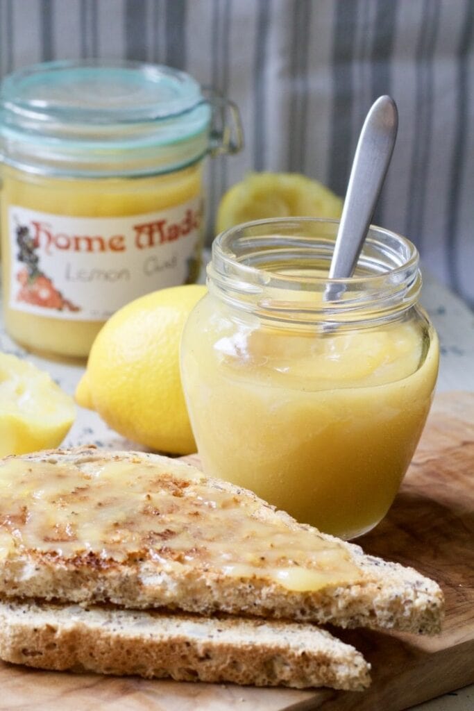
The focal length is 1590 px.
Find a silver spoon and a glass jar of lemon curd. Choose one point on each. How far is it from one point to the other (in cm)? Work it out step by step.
Silver spoon: at (362, 189), depth ≈ 48.5 cm
Glass jar of lemon curd: at (309, 372), depth ≈ 46.1 cm
Difference in the image plane ≈ 5.8 cm
Depth difference = 48.5 − 46.1 = 2.4 cm
Total distance = √(difference in the image plane² + depth difference²) = √(5.8² + 2.4²) = 6.3 cm
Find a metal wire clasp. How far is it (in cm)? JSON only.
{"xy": [224, 124], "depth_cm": 69.1}
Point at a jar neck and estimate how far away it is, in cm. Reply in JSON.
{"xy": [301, 273], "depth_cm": 50.7}
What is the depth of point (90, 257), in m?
0.618
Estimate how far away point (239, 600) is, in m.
0.428
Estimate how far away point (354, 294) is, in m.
0.463
